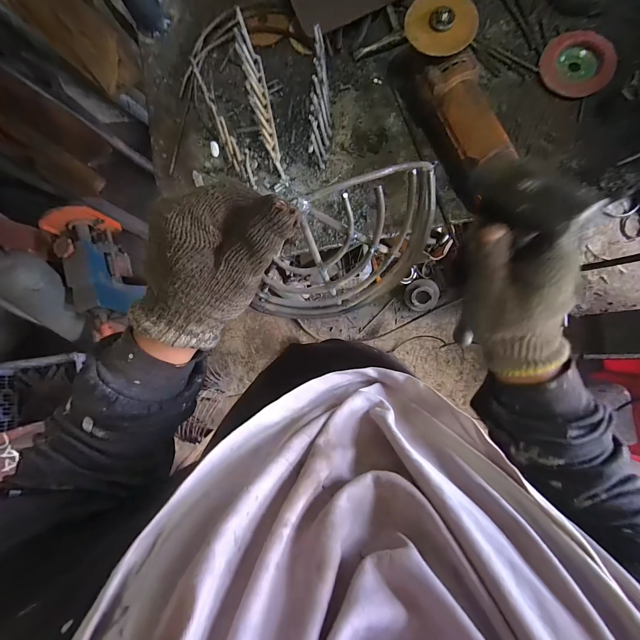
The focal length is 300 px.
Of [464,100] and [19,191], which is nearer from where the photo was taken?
[464,100]

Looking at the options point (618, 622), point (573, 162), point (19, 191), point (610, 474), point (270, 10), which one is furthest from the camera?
point (19, 191)

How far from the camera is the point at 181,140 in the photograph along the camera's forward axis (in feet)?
1.57

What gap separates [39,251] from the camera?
3.317 ft

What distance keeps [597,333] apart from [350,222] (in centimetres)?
141.9

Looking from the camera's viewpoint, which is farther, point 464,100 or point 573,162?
point 573,162

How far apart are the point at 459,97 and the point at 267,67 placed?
301 millimetres

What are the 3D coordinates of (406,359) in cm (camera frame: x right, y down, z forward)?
(36.7, 16.9, 128.7)

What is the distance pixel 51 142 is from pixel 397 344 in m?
1.28

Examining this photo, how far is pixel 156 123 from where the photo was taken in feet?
1.60

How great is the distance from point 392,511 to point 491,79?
57.1cm

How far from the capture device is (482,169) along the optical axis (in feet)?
0.65

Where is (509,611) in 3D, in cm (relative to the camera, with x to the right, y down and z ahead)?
(7.9, 12.1, 12.5)

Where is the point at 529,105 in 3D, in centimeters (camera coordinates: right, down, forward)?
(29.7, -30.4, 42.7)

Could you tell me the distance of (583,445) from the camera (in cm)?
24.3

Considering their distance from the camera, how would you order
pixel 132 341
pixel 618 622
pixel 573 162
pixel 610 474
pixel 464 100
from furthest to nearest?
pixel 573 162
pixel 464 100
pixel 610 474
pixel 132 341
pixel 618 622

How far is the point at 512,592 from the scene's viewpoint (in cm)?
13.1

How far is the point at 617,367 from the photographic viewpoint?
116.1 cm

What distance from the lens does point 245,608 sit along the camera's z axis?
0.379 feet

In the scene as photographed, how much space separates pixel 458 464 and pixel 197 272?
0.22 meters

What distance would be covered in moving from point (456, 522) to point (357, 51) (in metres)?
0.59

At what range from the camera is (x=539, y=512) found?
178 millimetres

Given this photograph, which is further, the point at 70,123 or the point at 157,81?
the point at 70,123
